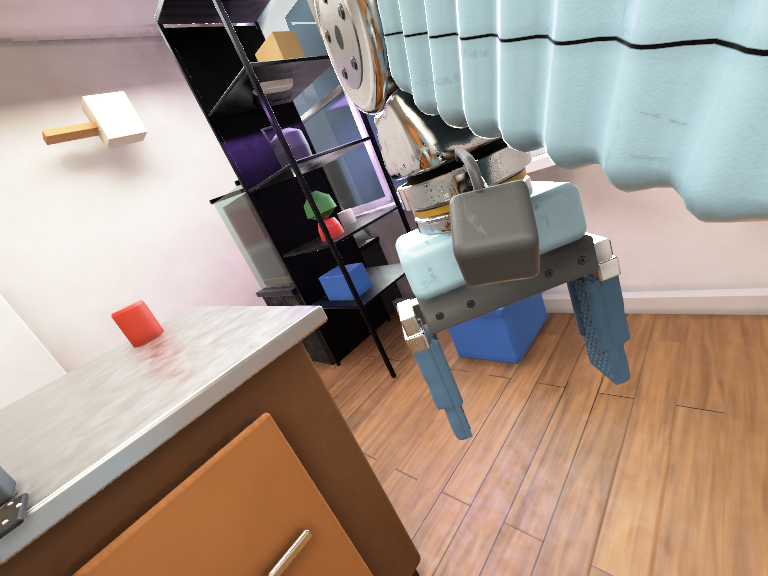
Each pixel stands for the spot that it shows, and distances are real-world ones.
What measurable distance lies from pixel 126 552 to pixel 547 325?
189.7cm

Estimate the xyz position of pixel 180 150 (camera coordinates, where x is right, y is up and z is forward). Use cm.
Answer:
(-167.2, 113.0, 281.1)

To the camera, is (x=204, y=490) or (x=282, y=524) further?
(x=282, y=524)

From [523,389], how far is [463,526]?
25.50 inches

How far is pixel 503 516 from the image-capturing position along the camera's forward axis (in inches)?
42.50

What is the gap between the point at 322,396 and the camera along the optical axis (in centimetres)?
79.1

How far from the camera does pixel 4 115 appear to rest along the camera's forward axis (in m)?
2.15

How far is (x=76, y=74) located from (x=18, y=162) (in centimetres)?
74.5

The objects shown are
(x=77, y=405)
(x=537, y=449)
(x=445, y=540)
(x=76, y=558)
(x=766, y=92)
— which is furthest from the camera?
(x=537, y=449)

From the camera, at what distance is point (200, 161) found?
2.91 meters

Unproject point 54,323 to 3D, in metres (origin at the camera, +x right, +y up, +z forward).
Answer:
(-2.179, -0.235, 2.262)

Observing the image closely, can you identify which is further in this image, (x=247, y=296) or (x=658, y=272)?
(x=247, y=296)

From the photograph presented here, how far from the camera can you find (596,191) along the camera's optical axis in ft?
5.42

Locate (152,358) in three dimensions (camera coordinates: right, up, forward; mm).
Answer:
(-609, -186, 900)

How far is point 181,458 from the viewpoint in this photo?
594mm

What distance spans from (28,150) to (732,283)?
157.07 inches

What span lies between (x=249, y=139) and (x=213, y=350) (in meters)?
1.73

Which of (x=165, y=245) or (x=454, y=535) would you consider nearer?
(x=454, y=535)

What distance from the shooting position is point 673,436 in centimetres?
109.4

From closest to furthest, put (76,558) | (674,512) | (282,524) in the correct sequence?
1. (76,558)
2. (282,524)
3. (674,512)

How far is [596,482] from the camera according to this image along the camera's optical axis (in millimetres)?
1061

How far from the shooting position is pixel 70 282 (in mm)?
2323

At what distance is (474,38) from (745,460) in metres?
1.43
